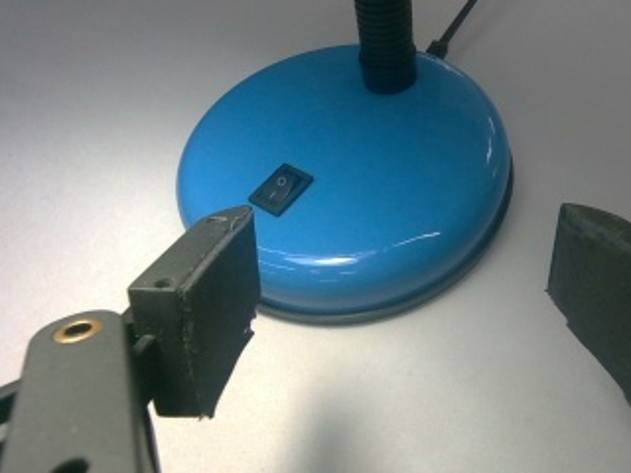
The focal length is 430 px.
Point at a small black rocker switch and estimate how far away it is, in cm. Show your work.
Location: (284, 188)
Opposite edges: (261, 208), (300, 169)
Apparent size = √((300 - 261)² + (208 - 169)²) = 55 px
Real size ≈ 2.1 cm
Distance = focal length · real size / apparent size = 430 · 2.1 / 55 = 16.4 cm
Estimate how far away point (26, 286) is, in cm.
17.7
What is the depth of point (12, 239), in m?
0.193
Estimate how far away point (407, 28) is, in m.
0.168
